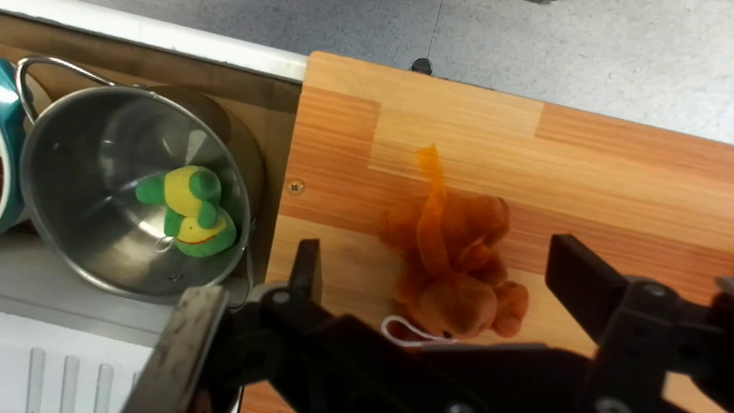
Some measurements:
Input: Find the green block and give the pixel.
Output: Can't see any green block.
Input: At which pixel can you see a bear, and how far away, in millimeters?
Output: (459,309), 186 millimetres
Input: distance from camera to the point at (573,212) in millimeters? Number only.
Output: 209
Input: Give a pixel on a green frog toy, and its distance along the optical axis in millimeters.
Output: (194,212), 280 millimetres
Input: Give a pixel on a metal pot, and its distance along the optical axis in millimeters.
Output: (85,171), 277 millimetres
Input: Can you tell how far the point at (484,163) is from the camera in millimeters? Number only.
Output: 205
